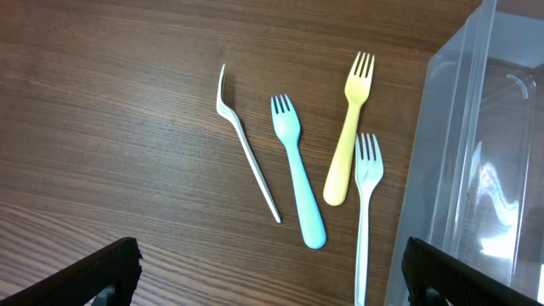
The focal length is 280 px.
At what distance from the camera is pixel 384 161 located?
0.278 metres

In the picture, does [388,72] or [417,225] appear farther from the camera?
[388,72]

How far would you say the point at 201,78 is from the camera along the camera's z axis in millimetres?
295

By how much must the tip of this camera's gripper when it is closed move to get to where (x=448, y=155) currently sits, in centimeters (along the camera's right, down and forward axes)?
(13.1, -3.2, 10.7)

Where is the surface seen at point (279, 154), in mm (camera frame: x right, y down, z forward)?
(7, 0, 281)

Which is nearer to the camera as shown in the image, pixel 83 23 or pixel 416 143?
pixel 416 143

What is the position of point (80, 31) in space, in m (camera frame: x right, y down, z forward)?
(-0.217, -0.139, 0.307)

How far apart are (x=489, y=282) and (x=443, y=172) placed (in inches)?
6.29

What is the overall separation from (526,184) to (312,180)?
213 millimetres

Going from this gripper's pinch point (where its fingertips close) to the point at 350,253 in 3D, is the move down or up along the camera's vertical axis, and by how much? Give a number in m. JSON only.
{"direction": "down", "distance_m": 0.062}

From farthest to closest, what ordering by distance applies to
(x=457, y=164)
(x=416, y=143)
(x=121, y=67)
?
(x=121, y=67) → (x=416, y=143) → (x=457, y=164)

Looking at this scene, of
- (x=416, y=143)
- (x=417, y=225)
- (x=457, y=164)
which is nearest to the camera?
(x=457, y=164)

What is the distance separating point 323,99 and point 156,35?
19.7 centimetres

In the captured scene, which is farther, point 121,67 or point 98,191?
point 121,67

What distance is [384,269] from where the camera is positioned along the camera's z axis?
0.856 ft

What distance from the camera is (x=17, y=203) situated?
0.907 feet

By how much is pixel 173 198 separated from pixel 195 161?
0.137ft

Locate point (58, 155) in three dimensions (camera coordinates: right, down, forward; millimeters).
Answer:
(-223, 2, 284)

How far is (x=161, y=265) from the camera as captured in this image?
26.5cm

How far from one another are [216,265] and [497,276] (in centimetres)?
26.6

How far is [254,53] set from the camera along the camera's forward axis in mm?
299

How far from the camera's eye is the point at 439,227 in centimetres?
19.1

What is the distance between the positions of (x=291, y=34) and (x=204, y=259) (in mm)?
252

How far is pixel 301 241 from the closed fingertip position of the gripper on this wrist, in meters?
0.181

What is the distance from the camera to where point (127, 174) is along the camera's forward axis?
0.280 metres

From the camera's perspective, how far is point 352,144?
0.273 metres

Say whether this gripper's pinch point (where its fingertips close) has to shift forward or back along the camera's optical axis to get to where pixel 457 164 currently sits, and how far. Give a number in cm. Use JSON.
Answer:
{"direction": "forward", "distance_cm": 9.2}
